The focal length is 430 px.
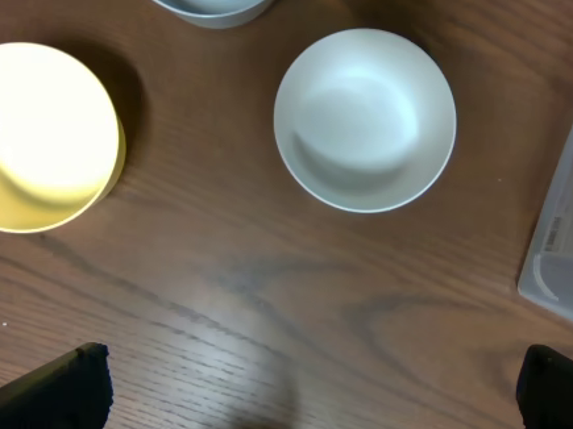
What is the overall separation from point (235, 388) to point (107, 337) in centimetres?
10.1

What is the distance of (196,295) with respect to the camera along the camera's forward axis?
319mm

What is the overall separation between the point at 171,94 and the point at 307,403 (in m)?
0.252

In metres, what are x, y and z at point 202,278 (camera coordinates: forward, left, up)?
(0.319, 0.062, -0.047)

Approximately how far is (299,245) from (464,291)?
0.430ft

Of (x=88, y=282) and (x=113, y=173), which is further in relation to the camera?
(x=88, y=282)

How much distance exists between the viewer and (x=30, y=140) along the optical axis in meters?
0.317

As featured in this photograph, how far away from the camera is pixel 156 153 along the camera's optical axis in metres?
0.320

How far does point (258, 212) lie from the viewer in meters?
0.320

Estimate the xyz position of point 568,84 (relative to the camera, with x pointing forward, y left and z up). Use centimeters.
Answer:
(32.3, -22.1, 10.2)

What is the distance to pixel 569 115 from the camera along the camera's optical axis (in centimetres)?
32.3

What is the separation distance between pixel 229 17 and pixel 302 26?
0.059 m

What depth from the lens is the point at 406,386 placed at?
319 mm

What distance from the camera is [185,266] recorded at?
0.320m

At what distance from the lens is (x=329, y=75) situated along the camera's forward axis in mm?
312

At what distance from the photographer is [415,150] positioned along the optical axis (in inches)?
12.14

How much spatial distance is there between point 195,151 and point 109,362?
167mm

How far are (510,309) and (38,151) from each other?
37.2 centimetres

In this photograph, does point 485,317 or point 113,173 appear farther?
point 485,317

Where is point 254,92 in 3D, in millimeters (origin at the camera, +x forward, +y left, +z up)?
(321, 23, 91)

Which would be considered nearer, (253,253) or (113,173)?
(113,173)
